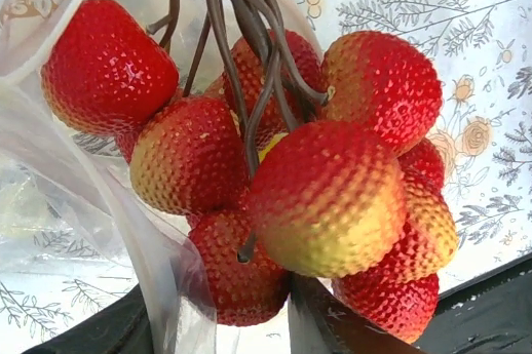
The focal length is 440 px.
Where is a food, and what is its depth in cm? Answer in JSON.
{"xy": [108, 73], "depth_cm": 12.3}
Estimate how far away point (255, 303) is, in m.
0.122
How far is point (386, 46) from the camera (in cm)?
12.1
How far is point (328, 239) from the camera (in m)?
0.091
